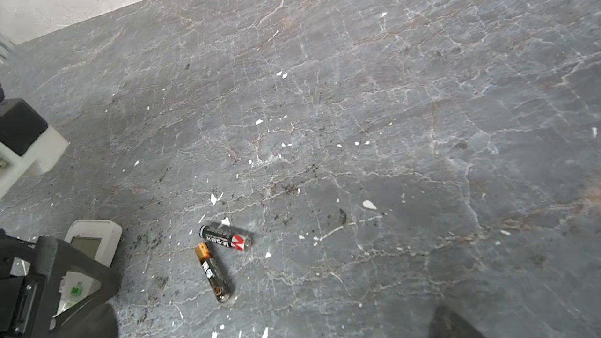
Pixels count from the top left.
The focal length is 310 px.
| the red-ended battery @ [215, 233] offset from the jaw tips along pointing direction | 121 millimeters |
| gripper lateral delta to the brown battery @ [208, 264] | 46 millimeters left |
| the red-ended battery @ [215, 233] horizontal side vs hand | left |
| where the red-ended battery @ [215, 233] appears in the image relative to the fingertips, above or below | above |
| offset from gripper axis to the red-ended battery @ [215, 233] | 43 millimeters left, 78 millimeters down |
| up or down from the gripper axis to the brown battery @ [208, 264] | down |
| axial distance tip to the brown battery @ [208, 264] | 102 millimeters |
